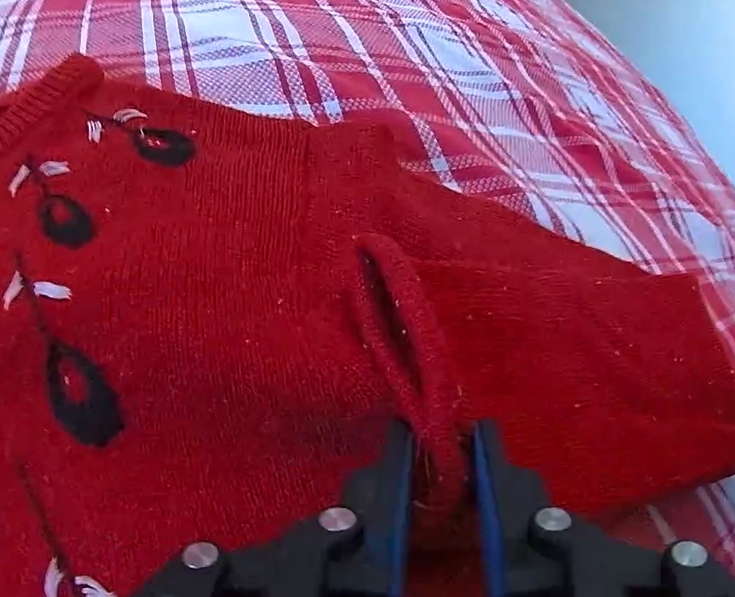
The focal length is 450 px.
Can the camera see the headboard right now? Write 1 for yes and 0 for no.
0
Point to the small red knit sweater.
(201,308)
